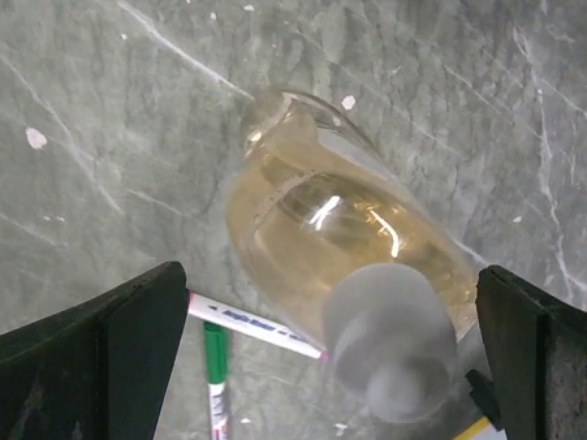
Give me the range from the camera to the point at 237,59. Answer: Roughly 26.0 centimetres from the viewpoint.
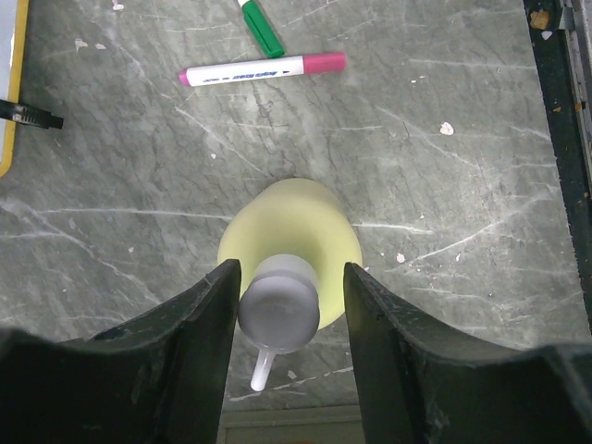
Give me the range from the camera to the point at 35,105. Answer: Roughly 28.6 centimetres from the viewpoint.
